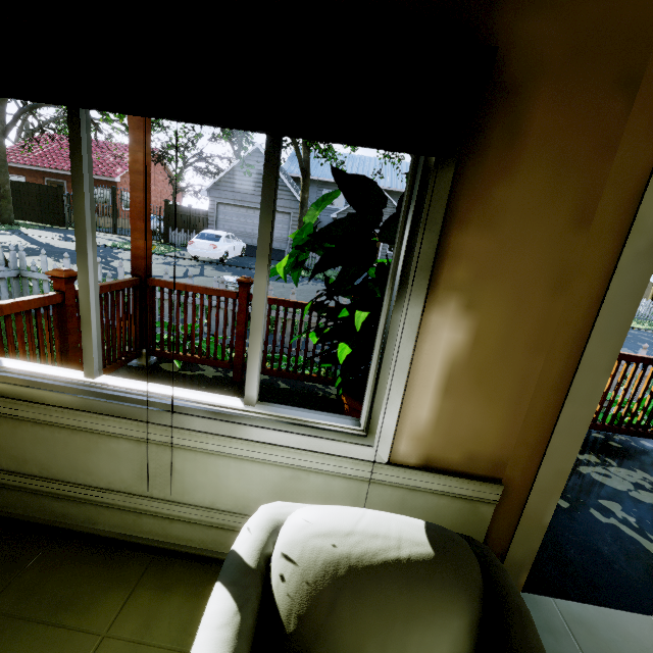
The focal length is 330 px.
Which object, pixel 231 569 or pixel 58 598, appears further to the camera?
pixel 58 598

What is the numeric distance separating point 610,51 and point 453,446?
1.43m

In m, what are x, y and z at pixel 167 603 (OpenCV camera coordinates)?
(-0.68, 1.19, 1.40)

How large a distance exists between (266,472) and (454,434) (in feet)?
2.74

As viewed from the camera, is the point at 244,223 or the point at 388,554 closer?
the point at 388,554

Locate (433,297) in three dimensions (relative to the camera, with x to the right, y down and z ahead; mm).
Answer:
(398, -109, 1219)

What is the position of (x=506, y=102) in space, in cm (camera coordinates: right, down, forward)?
(57, -71, 104)

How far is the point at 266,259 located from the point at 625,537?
9.39 ft

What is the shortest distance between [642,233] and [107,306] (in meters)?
3.43

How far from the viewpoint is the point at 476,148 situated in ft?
3.54

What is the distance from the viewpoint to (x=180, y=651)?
1255 mm

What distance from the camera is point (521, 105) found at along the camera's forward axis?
3.41 feet

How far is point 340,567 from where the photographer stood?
803mm

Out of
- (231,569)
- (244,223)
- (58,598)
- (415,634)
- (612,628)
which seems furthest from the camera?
(244,223)

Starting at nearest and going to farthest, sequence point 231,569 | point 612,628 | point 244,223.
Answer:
point 231,569
point 612,628
point 244,223

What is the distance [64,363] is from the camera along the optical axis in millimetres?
2500

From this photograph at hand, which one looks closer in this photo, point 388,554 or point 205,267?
point 388,554

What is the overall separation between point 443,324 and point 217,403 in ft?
3.29

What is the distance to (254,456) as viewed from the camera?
1.44 m

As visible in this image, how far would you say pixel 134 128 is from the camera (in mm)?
2848

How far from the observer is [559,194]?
110cm

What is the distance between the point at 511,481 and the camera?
1396 mm

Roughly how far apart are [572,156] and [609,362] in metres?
0.75
